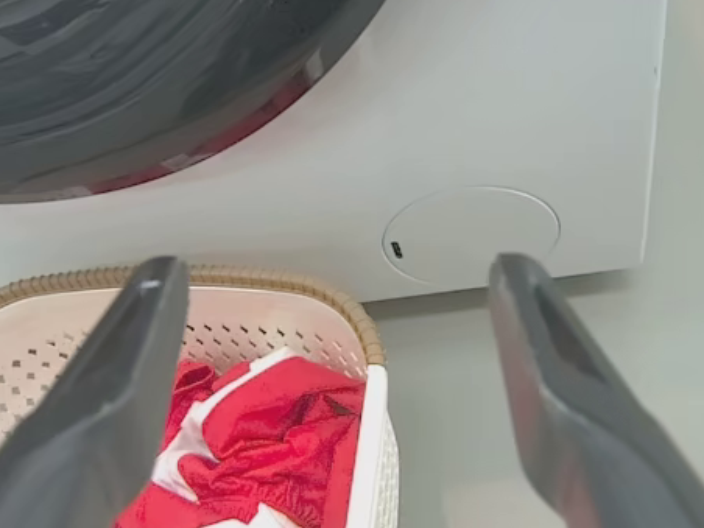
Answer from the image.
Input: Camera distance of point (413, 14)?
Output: 37.1 cm
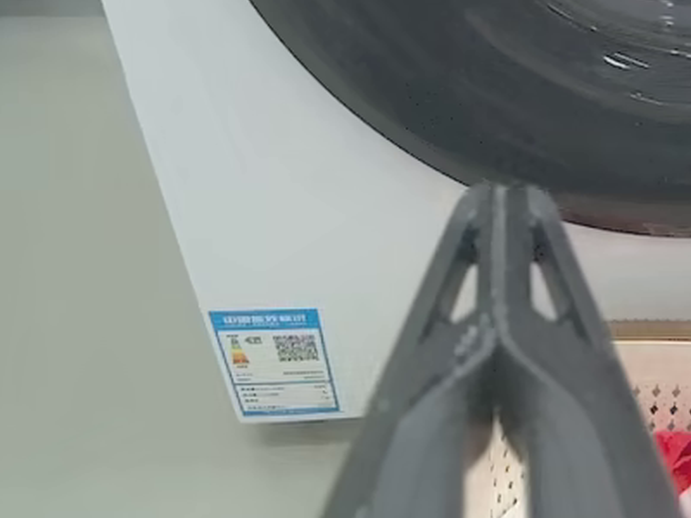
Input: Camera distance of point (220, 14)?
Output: 41.1 cm
